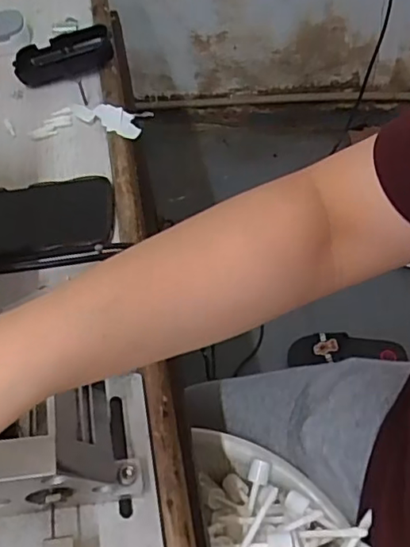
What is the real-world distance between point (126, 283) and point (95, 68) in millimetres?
465

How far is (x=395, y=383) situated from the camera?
53.4 cm

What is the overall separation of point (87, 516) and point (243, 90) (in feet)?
4.754

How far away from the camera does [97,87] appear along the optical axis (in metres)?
0.622

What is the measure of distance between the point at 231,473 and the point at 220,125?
1.312m

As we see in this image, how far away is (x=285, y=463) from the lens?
0.556 metres

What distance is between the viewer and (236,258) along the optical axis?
27.9cm

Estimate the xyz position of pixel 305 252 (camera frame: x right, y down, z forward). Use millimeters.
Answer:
(53, -11, 300)

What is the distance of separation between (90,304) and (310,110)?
59.37 inches

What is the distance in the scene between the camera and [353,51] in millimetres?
1406

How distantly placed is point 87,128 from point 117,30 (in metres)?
0.296

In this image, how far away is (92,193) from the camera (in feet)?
1.786

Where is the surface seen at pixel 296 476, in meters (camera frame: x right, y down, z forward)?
(0.086, 0.190, 0.550)

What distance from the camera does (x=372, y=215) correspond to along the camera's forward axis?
0.297 m

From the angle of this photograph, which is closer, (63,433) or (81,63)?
(63,433)

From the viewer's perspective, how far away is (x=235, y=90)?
64.15 inches

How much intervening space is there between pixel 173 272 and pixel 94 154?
1.115ft

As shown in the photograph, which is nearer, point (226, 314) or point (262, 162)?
point (226, 314)

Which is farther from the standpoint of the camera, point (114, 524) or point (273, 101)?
point (273, 101)

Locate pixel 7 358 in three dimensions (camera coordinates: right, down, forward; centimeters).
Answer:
(-7.8, 3.3, 22.6)

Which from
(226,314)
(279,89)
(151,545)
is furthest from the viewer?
(279,89)

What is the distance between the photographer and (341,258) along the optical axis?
0.308 metres

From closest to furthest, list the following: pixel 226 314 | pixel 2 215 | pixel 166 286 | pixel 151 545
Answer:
pixel 166 286
pixel 226 314
pixel 151 545
pixel 2 215
